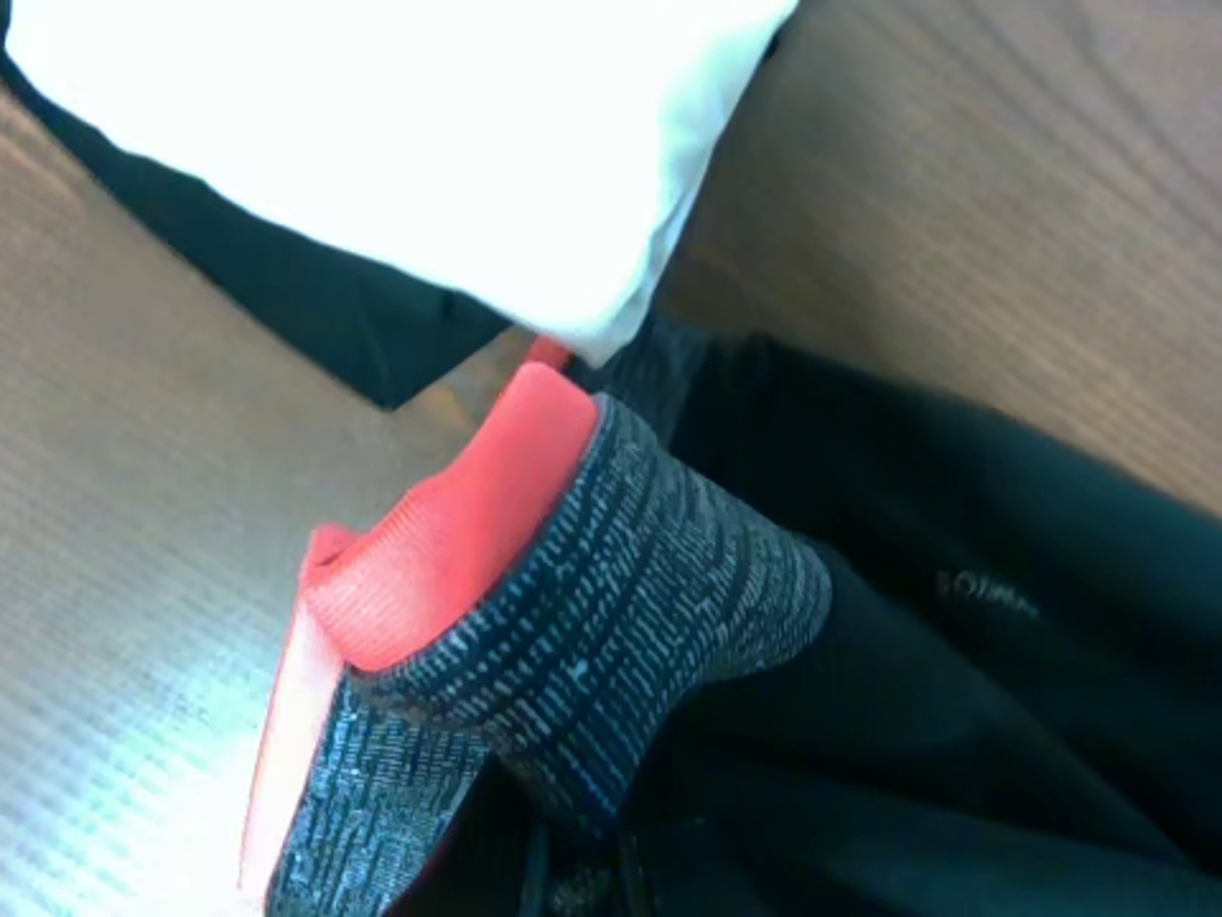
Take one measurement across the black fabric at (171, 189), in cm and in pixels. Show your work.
Physical size ≈ 15.3 cm
Edge pixels: (1, 81), (449, 367)
Apparent size = √((449 − 1)² + (367 − 81)²) = 532 px
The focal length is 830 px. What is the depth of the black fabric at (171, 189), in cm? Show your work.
Distance from the camera = focal length × physical size / apparent size = 830 × 15.3 / 532 = 23.9 cm
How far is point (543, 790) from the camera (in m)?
0.079
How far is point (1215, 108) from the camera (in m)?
0.299
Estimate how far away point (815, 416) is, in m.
0.261
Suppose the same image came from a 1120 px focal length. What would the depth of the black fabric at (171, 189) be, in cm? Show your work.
Distance from the camera = focal length × physical size / apparent size = 1120 × 15.3 / 532 = 32.2 cm
